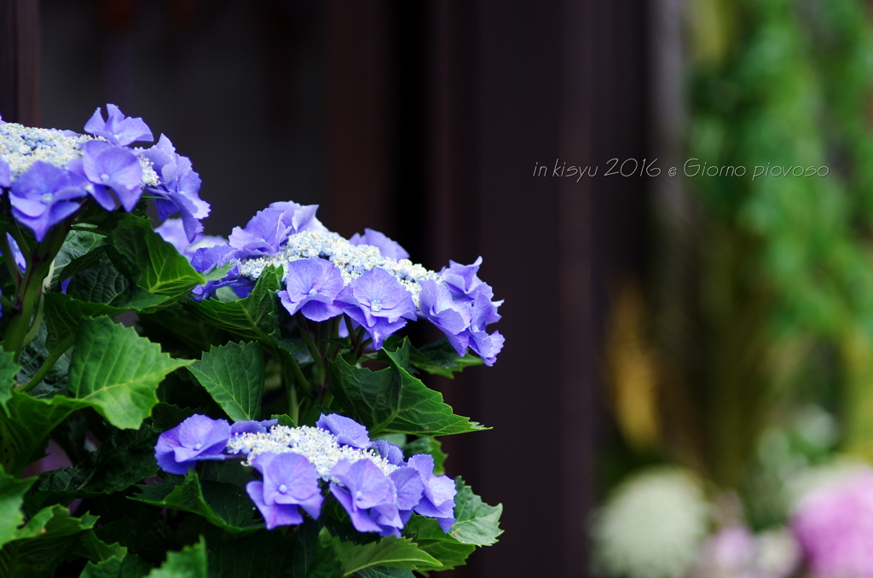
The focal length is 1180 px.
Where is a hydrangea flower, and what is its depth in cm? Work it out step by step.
Position in the image: (313, 464)
Edge pixels: (160, 435), (453, 500)
Size in the image = sqrt((453 - 160)**2 + (500 - 435)**2) = 300 px
Physical size ~ 13.4 cm
Depth = focal length * physical size / size in the image = 1180 * 13.4 / 300 = 52.7 cm
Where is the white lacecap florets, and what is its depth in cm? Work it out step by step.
Position in the image: (340, 258)
Edge pixels: (243, 260), (438, 274)
Size in the image = sqrt((438 - 243)**2 + (274 - 260)**2) = 196 px
Physical size ~ 10.1 cm
Depth = focal length * physical size / size in the image = 1180 * 10.1 / 196 = 60.8 cm
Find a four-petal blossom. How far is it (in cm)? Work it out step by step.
Position in the image: (45, 196)
Edge pixels: (14, 217), (78, 175)
Size in the image = sqrt((78 - 14)**2 + (217 - 175)**2) = 77 px
Physical size ~ 3.3 cm
Depth = focal length * physical size / size in the image = 1180 * 3.3 / 77 = 50.6 cm
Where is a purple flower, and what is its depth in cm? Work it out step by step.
Position in the image: (176, 186)
Edge pixels: (158, 140), (197, 232)
Size in the image = sqrt((197 - 158)**2 + (232 - 140)**2) = 100 px
Physical size ~ 4.9 cm
Depth = focal length * physical size / size in the image = 1180 * 4.9 / 100 = 57.8 cm
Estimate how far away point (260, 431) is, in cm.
54.1
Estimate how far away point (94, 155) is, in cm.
52.4
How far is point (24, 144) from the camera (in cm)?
54.1
